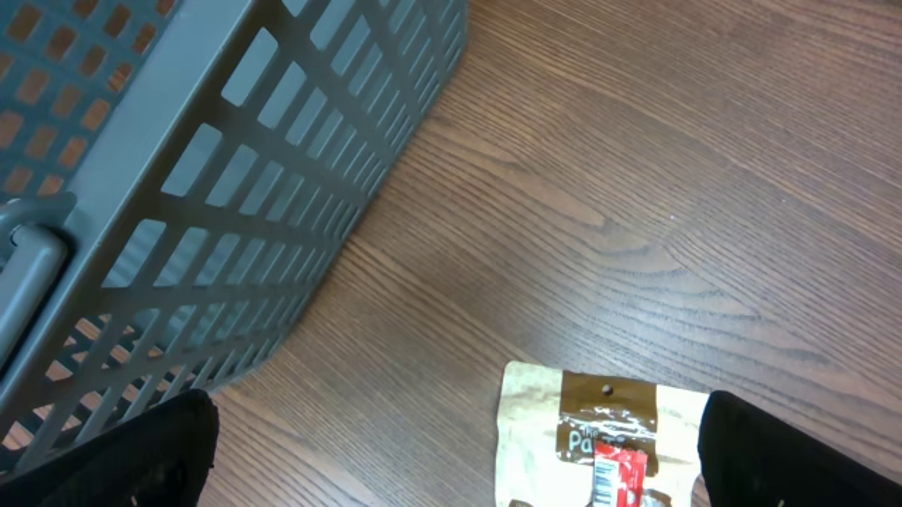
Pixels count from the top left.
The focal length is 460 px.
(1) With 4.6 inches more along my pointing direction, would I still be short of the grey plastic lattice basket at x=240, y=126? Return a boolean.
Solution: False
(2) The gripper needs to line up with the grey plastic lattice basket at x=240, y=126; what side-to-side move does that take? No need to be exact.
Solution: Left by 3 inches.
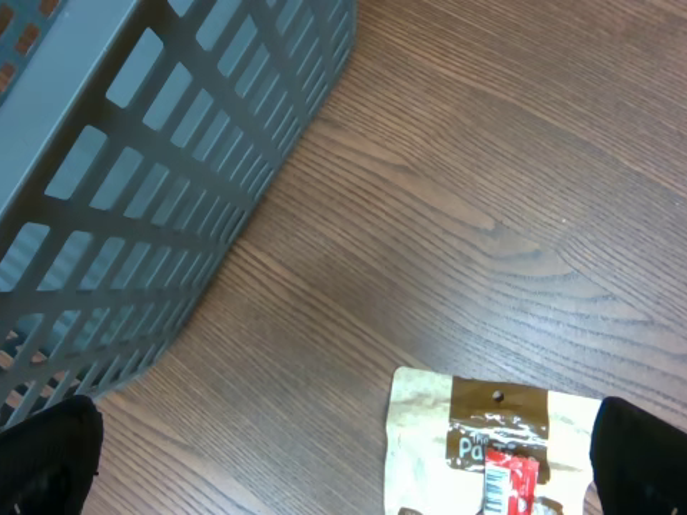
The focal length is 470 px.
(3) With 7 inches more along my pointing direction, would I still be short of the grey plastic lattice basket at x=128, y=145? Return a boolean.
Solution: False
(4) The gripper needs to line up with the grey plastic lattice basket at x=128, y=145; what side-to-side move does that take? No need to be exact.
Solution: Left by 3 inches.
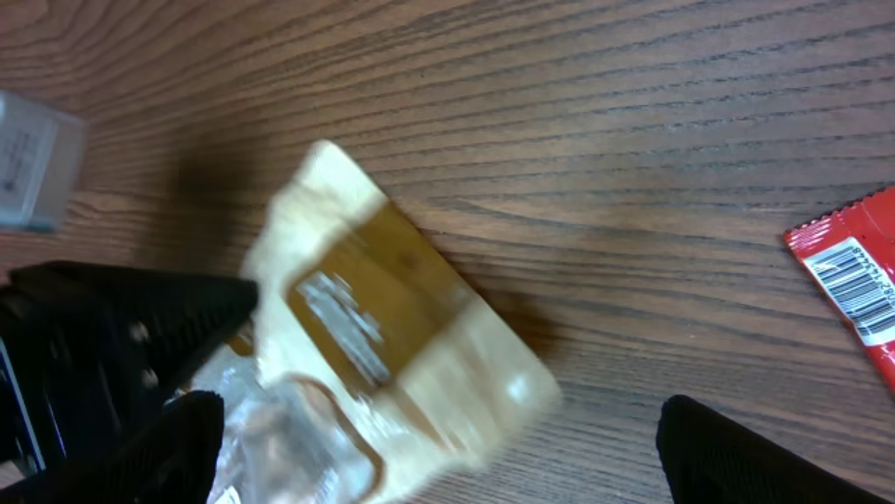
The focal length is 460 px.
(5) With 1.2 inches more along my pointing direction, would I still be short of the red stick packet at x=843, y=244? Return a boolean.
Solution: True
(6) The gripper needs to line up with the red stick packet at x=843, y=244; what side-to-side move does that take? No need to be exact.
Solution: Right by 5 inches.
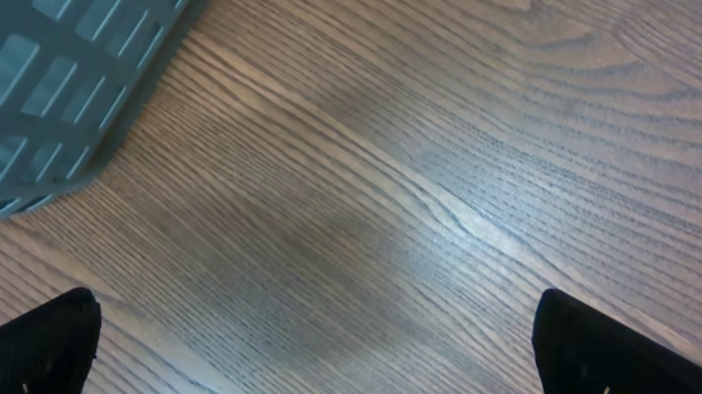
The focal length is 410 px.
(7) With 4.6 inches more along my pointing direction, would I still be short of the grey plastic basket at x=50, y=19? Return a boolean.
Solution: False
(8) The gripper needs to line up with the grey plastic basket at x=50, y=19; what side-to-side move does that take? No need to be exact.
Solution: Left by 4 inches.
